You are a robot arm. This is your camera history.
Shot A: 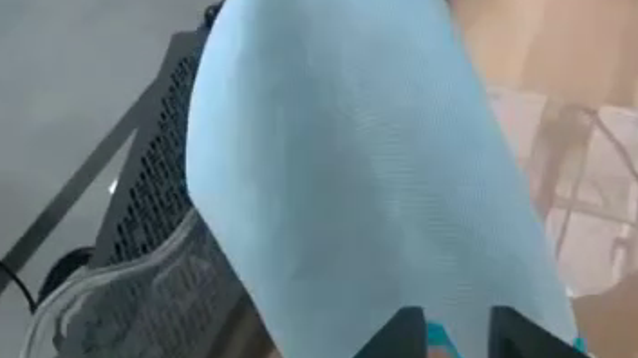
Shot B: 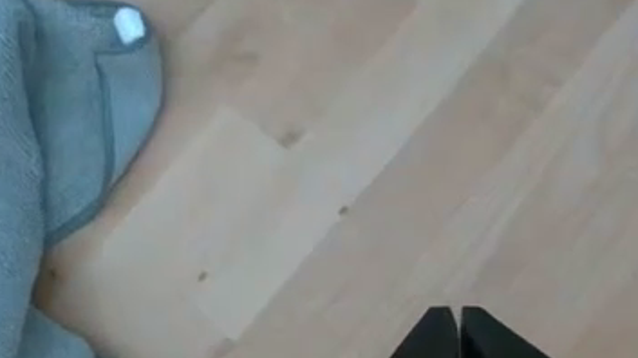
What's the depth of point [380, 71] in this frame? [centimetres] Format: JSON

{"result_cm": 33.8}

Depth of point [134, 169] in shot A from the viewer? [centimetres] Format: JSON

{"result_cm": 76.5}

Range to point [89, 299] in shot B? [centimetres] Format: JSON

{"result_cm": 33.7}

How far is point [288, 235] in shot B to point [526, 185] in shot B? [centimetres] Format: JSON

{"result_cm": 13.5}

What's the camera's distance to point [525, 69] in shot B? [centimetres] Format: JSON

{"result_cm": 32.5}

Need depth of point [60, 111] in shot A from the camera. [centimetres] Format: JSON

{"result_cm": 188.1}

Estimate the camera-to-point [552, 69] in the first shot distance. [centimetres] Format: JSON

{"result_cm": 31.2}

